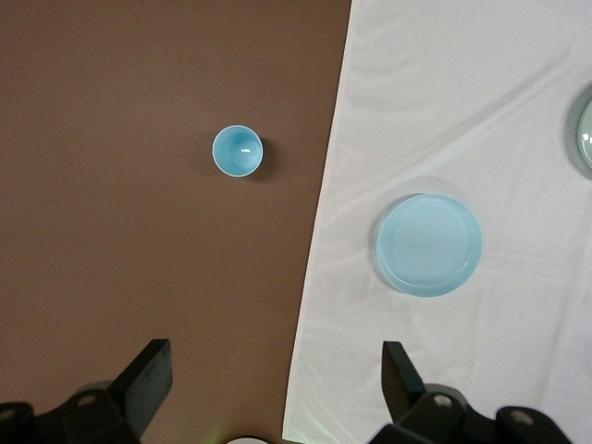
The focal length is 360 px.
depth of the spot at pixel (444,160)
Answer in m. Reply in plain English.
The spot at pixel (444,160) has a depth from the camera of 0.617m.
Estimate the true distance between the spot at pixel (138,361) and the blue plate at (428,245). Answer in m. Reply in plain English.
The direct distance between the spot at pixel (138,361) and the blue plate at (428,245) works out to 0.578m.
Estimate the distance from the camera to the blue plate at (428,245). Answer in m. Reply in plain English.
Relative to the camera, the blue plate at (428,245) sits at a depth of 0.630m.
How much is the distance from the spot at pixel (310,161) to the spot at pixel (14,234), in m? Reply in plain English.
Between the spot at pixel (310,161) and the spot at pixel (14,234), the distance is 0.549m.
